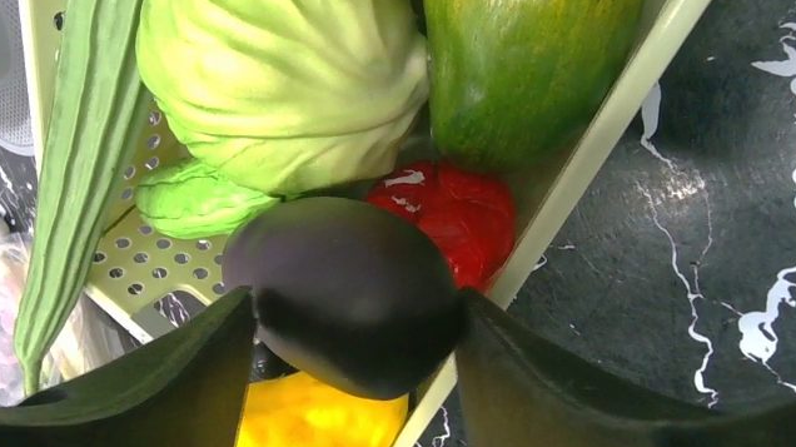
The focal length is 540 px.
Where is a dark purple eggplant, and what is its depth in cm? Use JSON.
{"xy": [341, 268], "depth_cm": 12.6}
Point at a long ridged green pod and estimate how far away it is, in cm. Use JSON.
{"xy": [98, 118], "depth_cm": 22.0}
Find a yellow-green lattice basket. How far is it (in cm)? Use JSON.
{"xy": [607, 133], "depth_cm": 11.1}
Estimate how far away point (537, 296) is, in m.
0.233
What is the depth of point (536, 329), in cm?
24.1
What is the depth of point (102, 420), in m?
0.061
